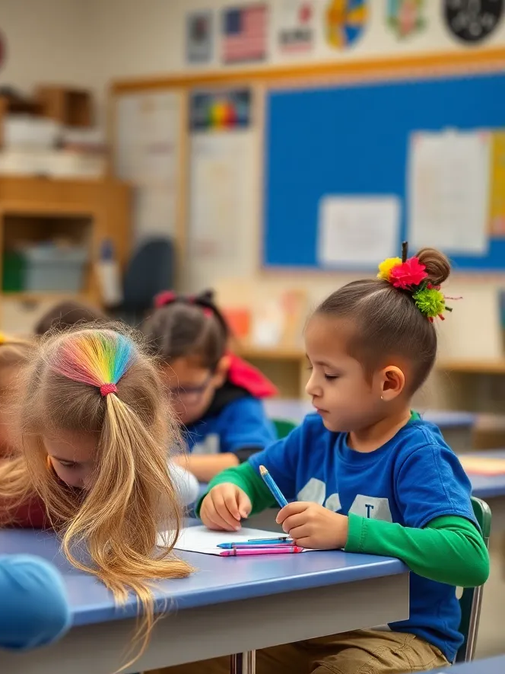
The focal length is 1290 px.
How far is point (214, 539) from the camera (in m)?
2.04
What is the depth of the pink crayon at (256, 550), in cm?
192.6
